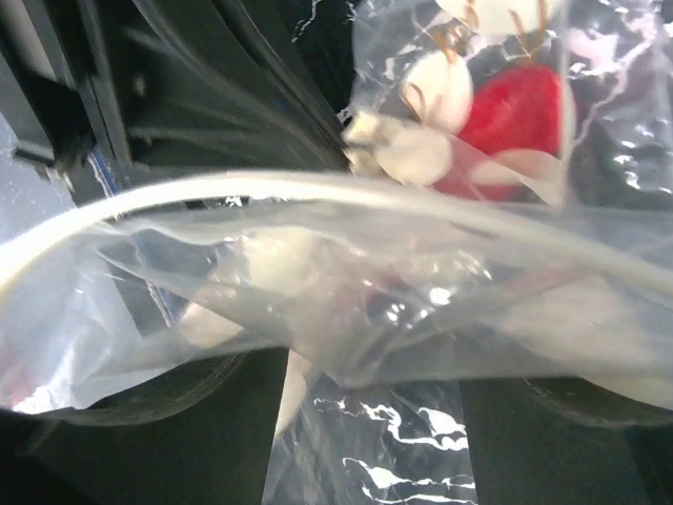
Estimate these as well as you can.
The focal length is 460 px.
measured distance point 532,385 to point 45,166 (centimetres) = 14.8
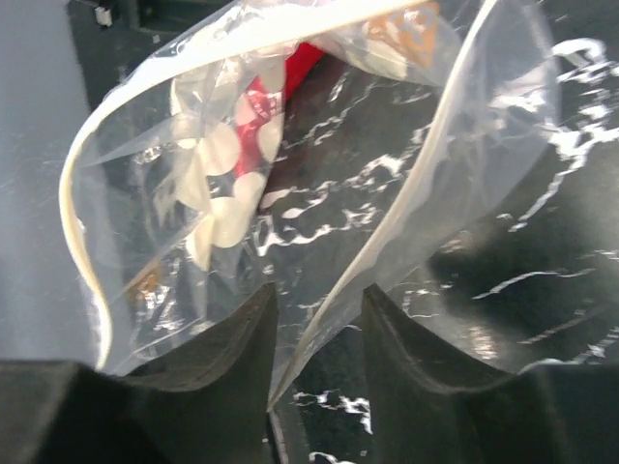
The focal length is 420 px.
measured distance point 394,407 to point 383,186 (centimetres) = 17.1
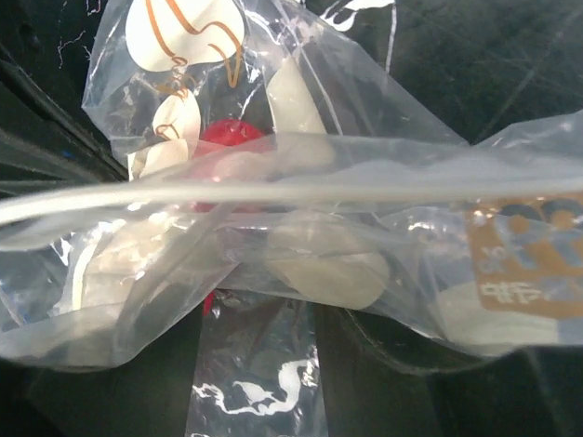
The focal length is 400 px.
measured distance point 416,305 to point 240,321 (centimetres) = 8.3
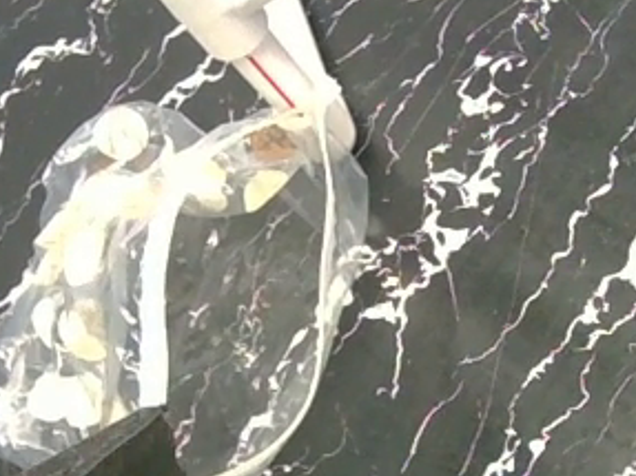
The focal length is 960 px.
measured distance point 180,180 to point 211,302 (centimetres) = 14.5
